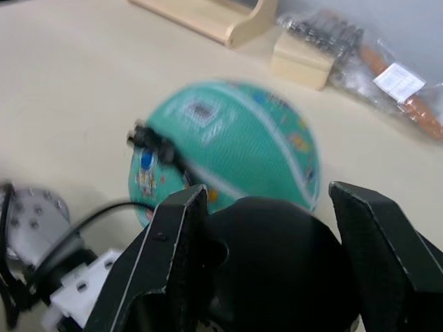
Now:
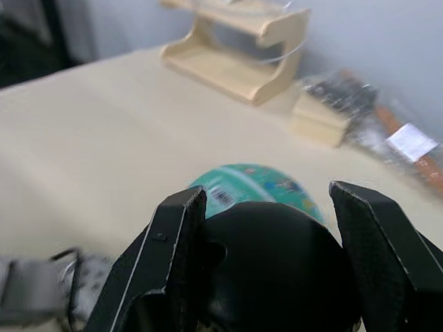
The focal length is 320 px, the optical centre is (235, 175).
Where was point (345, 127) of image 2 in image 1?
[329, 68]
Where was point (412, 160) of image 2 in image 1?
[399, 100]
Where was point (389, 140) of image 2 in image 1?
[375, 81]
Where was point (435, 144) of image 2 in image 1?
[422, 84]
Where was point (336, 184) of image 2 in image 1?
on the gripper
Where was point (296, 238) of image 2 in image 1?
on the gripper
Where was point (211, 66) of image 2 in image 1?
[181, 5]
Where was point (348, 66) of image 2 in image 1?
[330, 8]
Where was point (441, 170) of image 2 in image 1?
[429, 111]
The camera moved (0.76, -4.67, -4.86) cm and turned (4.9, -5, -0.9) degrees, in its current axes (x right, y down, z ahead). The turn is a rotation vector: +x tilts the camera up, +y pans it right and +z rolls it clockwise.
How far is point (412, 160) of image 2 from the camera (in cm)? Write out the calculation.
Same point in image 1: (399, 100)
Lens distortion: small
With the camera's turn undone = (399, 100) rotated by (-4.9, 5, 0.9) degrees = (434, 128)
Shift in y = 128 - 160 = -32 px
Pixels from centre = 128 - 175 = -47 px
Depth = (focal length · move down - pixels from centre · move ahead) / shift = (320 · (-4.67) - (-47) · (-4.86)) / (-32) = (-1494.4 - 228.42) / (-32) = -1722.82 / (-32) = 53.8 cm
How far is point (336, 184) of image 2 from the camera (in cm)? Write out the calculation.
Same point in image 1: it moves with the camera, so can't triangulate
Depth ≈ 8.9 cm
